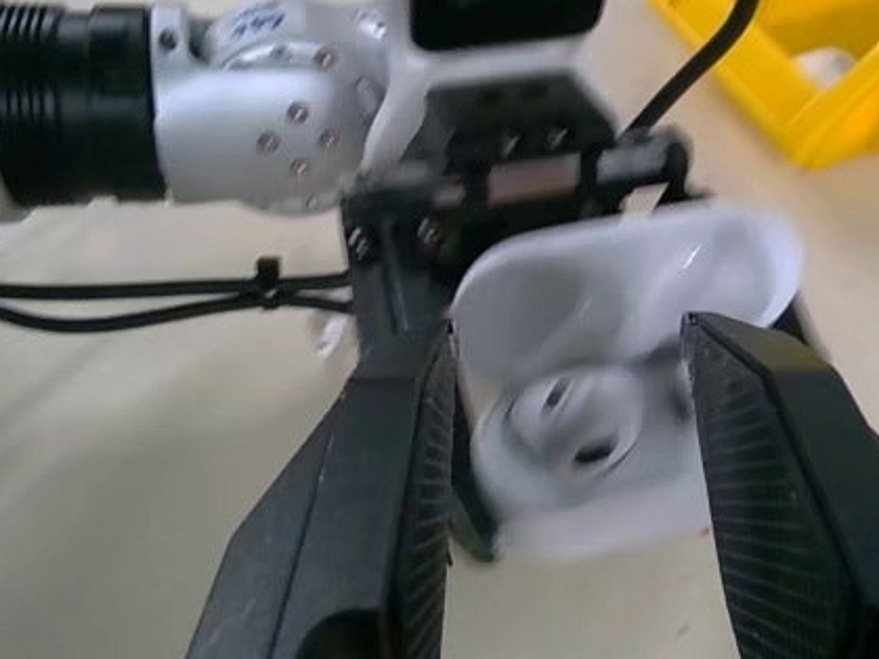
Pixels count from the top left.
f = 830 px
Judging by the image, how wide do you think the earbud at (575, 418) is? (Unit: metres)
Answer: 0.021
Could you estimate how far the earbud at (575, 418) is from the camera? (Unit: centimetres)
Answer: 12.7
